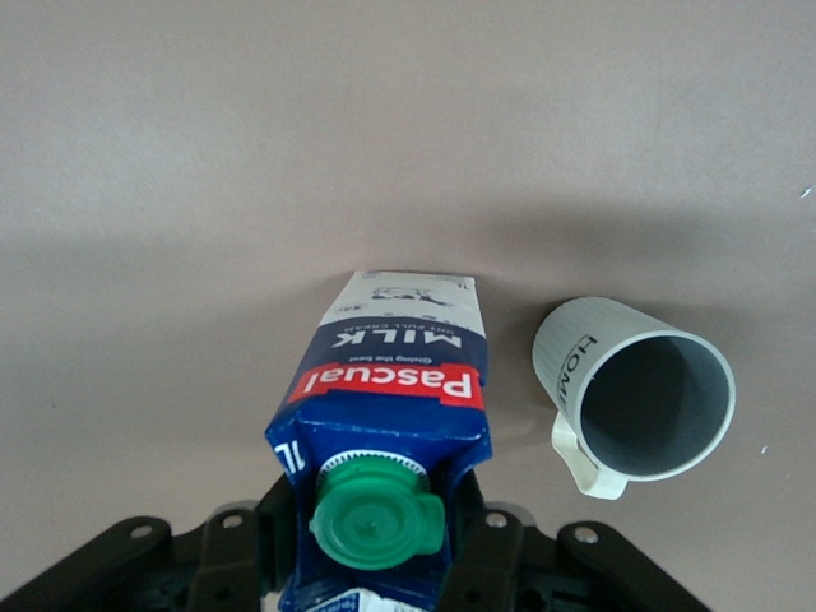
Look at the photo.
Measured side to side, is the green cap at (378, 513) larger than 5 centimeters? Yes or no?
no

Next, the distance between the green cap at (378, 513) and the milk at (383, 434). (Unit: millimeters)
About 20 millimeters, straight-line.

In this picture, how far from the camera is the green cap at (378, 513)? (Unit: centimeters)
13 centimeters, roughly.

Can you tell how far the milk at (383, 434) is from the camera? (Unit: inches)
I'd estimate 5 inches.

